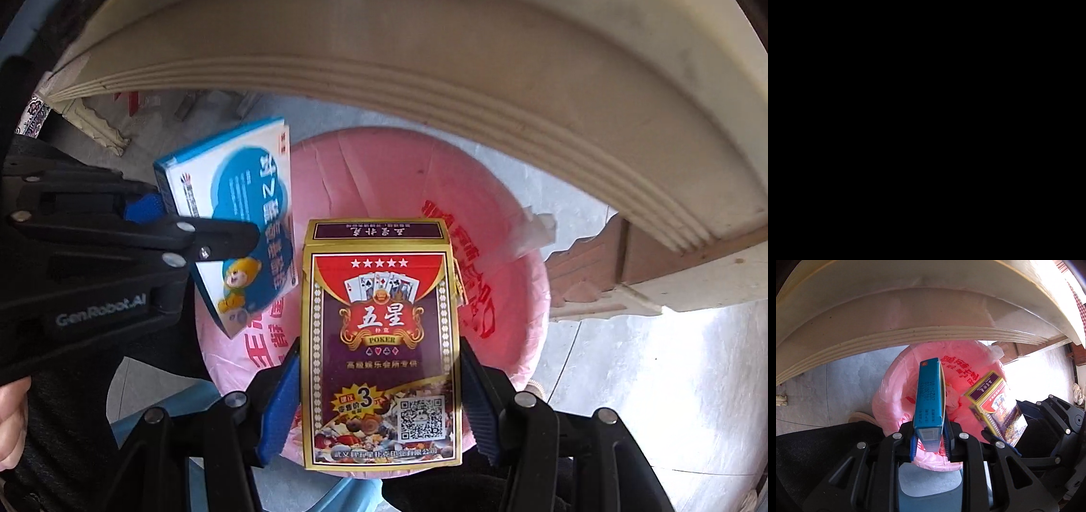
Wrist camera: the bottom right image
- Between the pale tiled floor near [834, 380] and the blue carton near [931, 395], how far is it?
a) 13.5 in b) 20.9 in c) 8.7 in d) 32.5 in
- b
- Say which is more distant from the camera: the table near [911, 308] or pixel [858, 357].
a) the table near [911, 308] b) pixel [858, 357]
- b
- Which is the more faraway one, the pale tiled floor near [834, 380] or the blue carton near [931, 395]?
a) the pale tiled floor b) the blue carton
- a
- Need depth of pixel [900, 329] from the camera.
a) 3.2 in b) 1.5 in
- a
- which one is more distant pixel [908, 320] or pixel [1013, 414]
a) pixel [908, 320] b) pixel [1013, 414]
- b
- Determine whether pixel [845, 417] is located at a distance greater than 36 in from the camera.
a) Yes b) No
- b
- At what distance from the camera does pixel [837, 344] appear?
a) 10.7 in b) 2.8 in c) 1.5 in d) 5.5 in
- b
